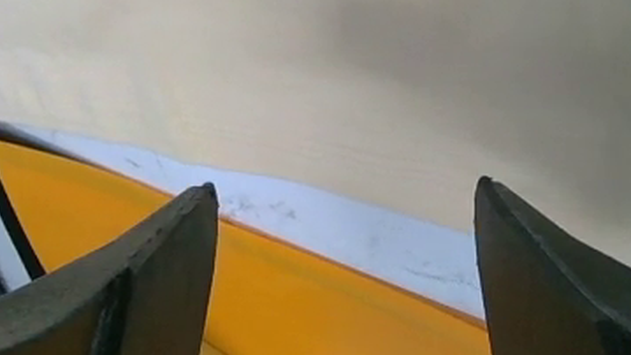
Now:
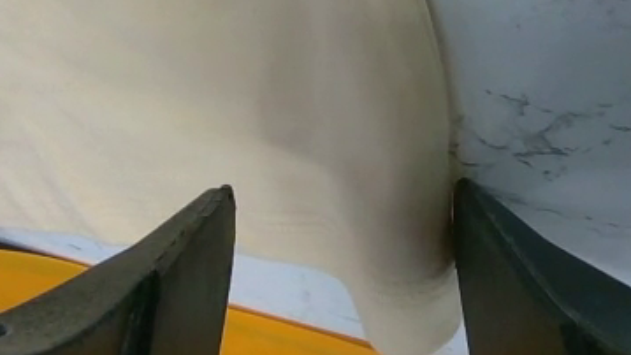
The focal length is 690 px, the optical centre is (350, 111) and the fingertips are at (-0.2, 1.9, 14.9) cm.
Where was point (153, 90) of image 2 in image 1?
[307, 19]
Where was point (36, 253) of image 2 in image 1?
[82, 163]
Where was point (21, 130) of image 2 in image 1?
[134, 37]
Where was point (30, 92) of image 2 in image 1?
[164, 1]
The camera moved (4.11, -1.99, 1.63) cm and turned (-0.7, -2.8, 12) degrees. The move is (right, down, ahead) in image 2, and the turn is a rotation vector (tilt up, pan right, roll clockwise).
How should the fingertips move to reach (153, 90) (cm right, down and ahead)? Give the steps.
Match in image 1: (307, 19)
Lens distortion: small
Corrected for the turn = (307, 19) rotated by (0.7, 2.8, -12) degrees = (321, 18)
Disparity in x = 321 - 153 = 168 px
Pixels from centre = 321 - 350 = -29 px
Depth = (focal length * move right - pixels from centre * move ahead) / disparity = (690 * 4.11 - (-29) * 1.63) / 168 = (2835.9 - (-47.27)) / 168 = 2883.17 / 168 = 17.2 cm
Right of the camera = (x - centre x) * depth / focal length = (153 - 350) * 17.2 / 690 = -4.9 cm
Down from the camera = (y - centre y) * depth / focal length = (90 - 111) * 17.2 / 690 = -0.5 cm
From the fingertips = (right, down, depth) - fingertips = (-4.9, -0.5, 17.2) - (-0.2, 1.9, 14.9) = (-4.7, -2.4, 2.3) cm
If I closed now, would that point be between the fingertips? no
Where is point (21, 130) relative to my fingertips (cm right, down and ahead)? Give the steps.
Match in image 1: (134, 37)
Lens distortion: small
Corrected for the turn = (134, 37) rotated by (0.7, 2.8, -12) degrees = (159, 72)
Disparity in x = 159 - 21 = 138 px
Pixels from centre = 159 - 350 = -191 px
Depth = (focal length * move right - pixels from centre * move ahead) / disparity = (690 * 4.11 - (-191) * 1.63) / 138 = (2835.9 - (-311.33)) / 138 = 3147.23 / 138 = 22.8 cm
Right of the camera = (x - centre x) * depth / focal length = (21 - 350) * 22.8 / 690 = -10.9 cm
Down from the camera = (y - centre y) * depth / focal length = (130 - 111) * 22.8 / 690 = 0.6 cm
From the fingertips = (right, down, depth) - fingertips = (-10.9, 0.6, 22.8) - (-0.2, 1.9, 14.9) = (-10.7, -1.3, 7.9) cm
If I closed now, would that point be between the fingertips? no
